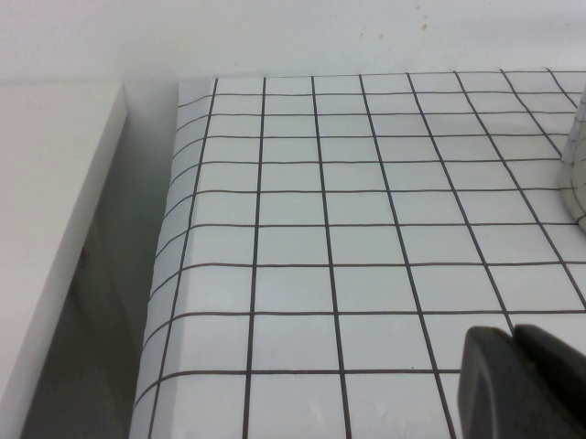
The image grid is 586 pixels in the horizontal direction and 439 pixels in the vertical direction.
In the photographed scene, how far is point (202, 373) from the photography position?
0.958ft

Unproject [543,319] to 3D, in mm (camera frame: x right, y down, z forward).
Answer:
(147, 54, 323)

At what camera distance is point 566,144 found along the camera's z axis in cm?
44.1

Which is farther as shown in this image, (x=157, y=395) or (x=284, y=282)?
(x=284, y=282)

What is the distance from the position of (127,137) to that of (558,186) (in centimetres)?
43.2

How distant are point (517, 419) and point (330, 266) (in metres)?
0.28

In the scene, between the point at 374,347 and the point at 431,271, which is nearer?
the point at 374,347

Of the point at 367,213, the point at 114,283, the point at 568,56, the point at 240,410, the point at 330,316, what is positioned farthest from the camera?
the point at 114,283

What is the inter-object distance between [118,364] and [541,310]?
0.59 meters

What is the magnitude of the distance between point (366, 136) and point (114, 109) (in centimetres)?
25.1

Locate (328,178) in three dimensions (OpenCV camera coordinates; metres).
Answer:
(0.031, -0.038, 0.435)

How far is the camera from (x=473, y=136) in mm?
489

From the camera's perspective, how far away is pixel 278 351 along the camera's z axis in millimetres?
303

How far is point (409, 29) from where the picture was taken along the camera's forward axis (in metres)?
0.58

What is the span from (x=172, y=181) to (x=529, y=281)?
0.903 feet

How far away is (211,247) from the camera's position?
1.213 ft

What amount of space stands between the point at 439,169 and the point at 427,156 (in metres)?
0.02

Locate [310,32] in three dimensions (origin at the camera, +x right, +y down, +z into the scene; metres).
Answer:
(0.022, -0.198, 0.567)

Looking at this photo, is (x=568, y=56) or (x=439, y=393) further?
(x=568, y=56)

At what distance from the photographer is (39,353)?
0.34m

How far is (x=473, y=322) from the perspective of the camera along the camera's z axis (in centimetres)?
32.0

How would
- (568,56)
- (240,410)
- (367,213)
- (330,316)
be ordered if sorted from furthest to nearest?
1. (568,56)
2. (367,213)
3. (330,316)
4. (240,410)

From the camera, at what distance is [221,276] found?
34.8 cm
